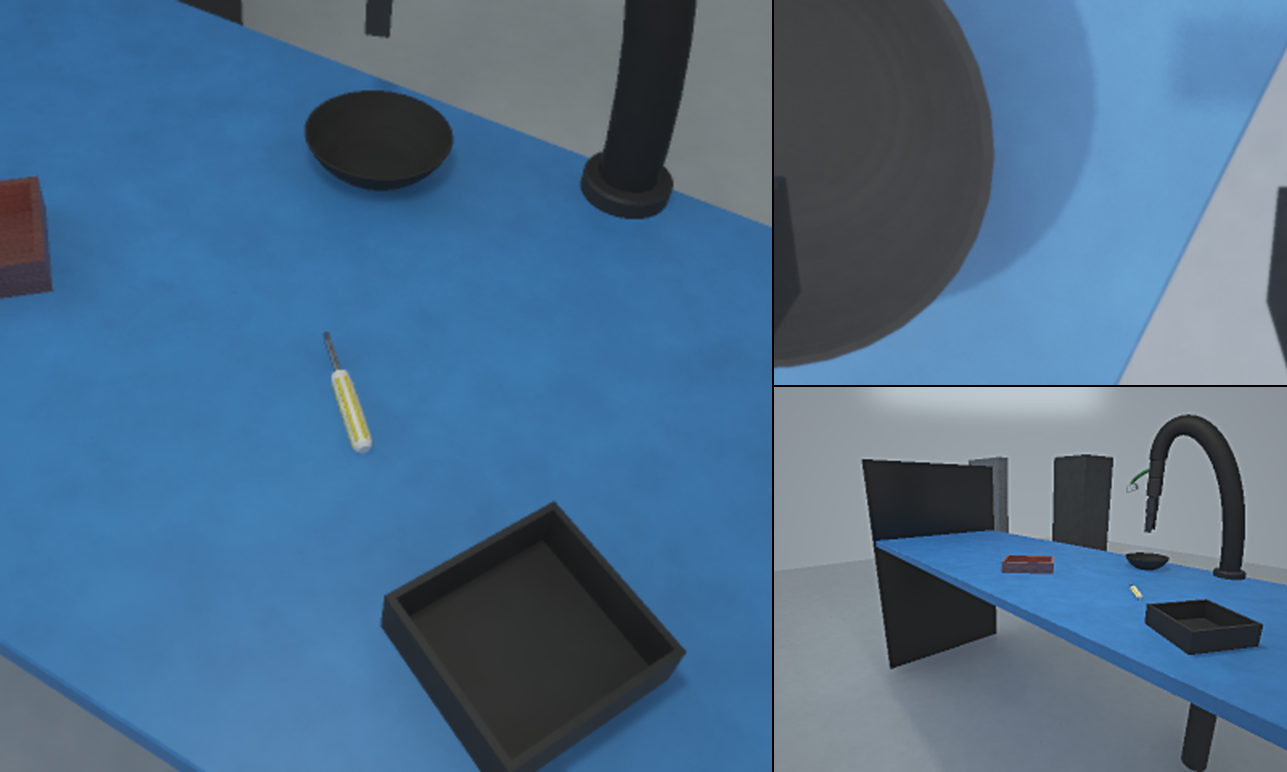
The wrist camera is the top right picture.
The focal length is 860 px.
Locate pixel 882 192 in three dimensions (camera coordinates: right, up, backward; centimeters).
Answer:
(-4.6, 0.0, -27.8)

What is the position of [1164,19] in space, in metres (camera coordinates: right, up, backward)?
(0.040, 0.052, -0.257)

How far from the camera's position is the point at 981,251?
0.295 metres

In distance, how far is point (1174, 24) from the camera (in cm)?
25.8

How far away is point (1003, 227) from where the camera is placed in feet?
0.953

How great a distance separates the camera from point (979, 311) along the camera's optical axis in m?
0.305

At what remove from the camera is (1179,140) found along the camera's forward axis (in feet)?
0.896

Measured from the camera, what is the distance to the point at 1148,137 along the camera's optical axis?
0.273 m

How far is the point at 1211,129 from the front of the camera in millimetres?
271

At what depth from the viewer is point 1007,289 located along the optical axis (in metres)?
0.300

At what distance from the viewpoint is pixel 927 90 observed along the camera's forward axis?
0.847 ft
